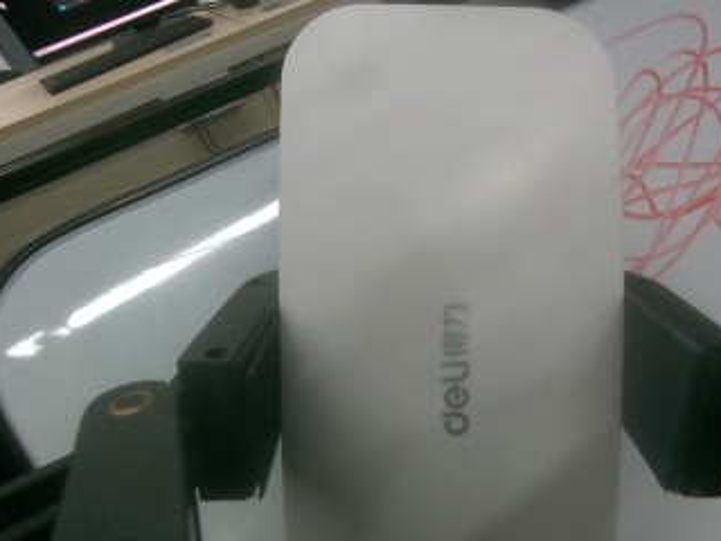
the spot at x=456, y=427 camera range - 8.5 centimeters.
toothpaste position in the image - Toothpaste not visible.
the spot at x=575, y=52 depth estimate - 8.7 centimeters.
